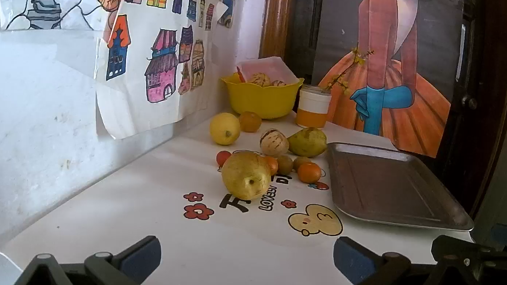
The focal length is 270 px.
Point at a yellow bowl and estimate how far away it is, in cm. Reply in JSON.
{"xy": [270, 101], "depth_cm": 62.4}
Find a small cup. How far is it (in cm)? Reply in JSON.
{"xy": [314, 100], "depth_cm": 62.8}
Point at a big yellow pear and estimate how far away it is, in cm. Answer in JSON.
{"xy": [245, 170], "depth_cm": 27.8}
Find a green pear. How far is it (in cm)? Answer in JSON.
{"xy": [308, 142], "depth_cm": 44.3}
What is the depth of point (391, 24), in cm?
79.0
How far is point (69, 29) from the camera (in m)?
0.19
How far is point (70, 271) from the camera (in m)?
0.08
